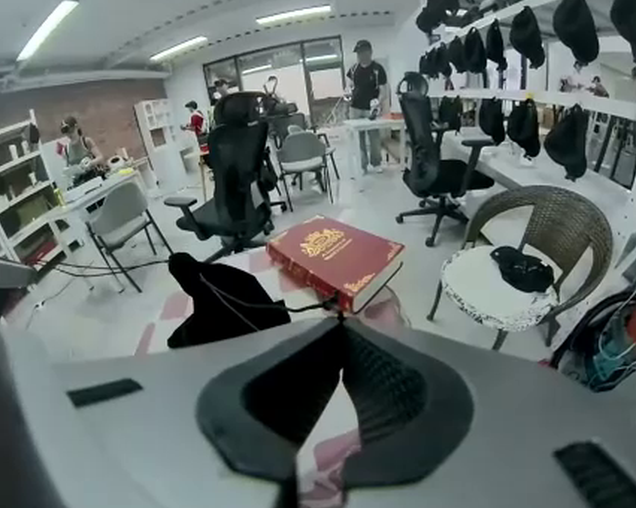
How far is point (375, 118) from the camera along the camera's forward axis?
88.82 inches

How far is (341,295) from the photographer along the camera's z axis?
0.39m

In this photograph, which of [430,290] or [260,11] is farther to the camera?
[260,11]

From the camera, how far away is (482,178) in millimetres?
1199

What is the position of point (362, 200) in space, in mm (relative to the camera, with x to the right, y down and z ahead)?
(457, -548, 2265)

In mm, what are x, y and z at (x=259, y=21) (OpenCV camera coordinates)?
(-1058, -3511, 2339)

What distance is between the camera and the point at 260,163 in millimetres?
1385

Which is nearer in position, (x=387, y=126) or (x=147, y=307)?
(x=147, y=307)

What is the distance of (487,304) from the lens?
1.950ft

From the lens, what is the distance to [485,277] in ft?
2.20

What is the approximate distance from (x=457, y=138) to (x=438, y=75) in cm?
63.5

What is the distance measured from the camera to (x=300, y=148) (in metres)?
1.89

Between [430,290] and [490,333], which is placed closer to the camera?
[490,333]

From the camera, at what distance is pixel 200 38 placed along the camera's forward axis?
2.52 m

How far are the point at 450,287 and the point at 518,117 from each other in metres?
0.80

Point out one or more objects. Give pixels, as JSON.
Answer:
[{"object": "string", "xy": [285, 311]}, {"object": "bag", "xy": [218, 298]}]

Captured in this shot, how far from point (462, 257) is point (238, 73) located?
5.08 m

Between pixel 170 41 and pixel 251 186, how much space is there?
4.22 m
